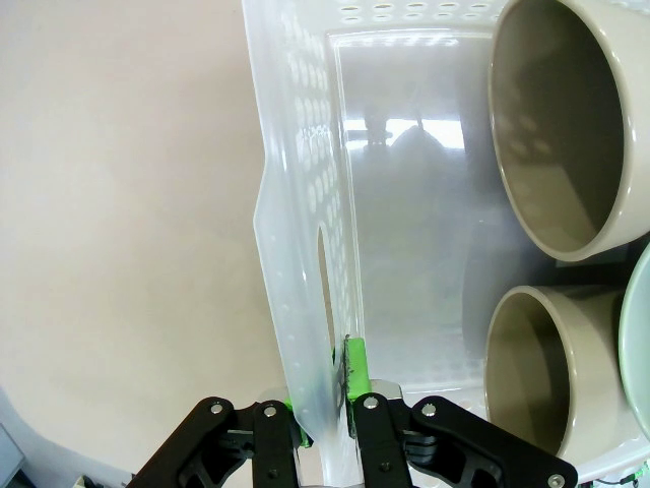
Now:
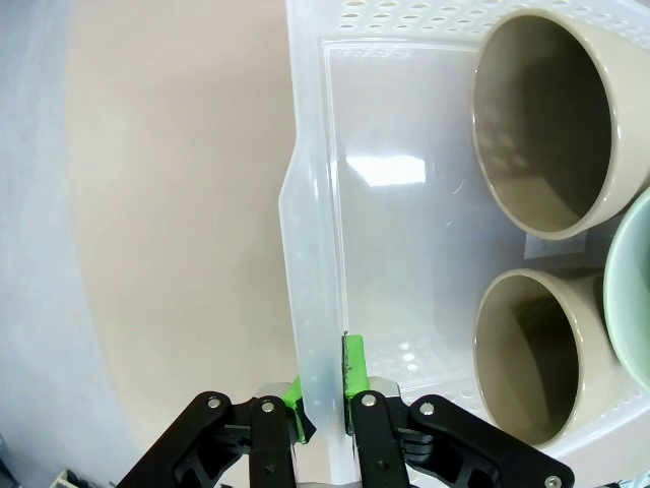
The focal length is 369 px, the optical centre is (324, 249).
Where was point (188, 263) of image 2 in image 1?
out of view
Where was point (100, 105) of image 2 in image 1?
out of view
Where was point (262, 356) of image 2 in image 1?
[28, 316]
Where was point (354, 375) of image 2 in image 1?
moved
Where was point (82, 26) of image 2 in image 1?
out of view
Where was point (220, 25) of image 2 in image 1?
out of view
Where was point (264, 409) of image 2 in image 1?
on the gripper
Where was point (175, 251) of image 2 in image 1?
out of view
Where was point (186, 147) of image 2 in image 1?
out of view
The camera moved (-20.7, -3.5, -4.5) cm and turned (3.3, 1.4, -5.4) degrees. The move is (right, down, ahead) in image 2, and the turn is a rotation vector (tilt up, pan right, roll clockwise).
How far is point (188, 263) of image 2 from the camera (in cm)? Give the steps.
In image 1: out of view, so can't triangulate
Estimated depth ≈ 24.7 cm
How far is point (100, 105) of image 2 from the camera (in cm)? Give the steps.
In image 1: out of view, so can't triangulate
Estimated depth ≈ 21.6 cm
